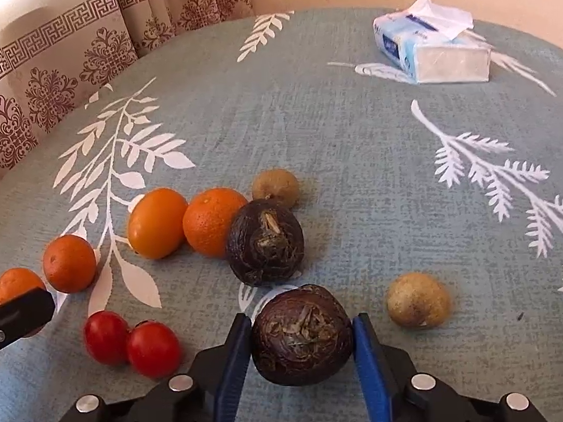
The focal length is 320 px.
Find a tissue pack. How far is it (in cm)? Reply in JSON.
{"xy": [433, 51], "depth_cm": 24.3}
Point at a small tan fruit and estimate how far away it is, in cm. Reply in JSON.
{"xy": [418, 300], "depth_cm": 12.2}
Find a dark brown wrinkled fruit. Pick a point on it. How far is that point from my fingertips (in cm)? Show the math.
Where the fingertips would meet: pixel (301, 331), depth ~ 12.9 cm
Dark brown wrinkled fruit: pixel (301, 335), depth ~ 10.9 cm
Ahead = object depth - fingertip depth = 10.9 - 12.9 = -2.0 cm
Right of the fingertips ~ 0.0 cm
Down from the fingertips ~ -0.4 cm
Total distance = sqrt(ahead**2 + right**2 + down**2) = sqrt((-2.0)**2 + 0.0**2 + (-0.4)**2) = 2.0 cm
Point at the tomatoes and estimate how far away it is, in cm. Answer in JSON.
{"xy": [130, 344], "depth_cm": 12.9}
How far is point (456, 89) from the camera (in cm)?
25.7
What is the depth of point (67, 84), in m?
0.43
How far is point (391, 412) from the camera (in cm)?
7.0
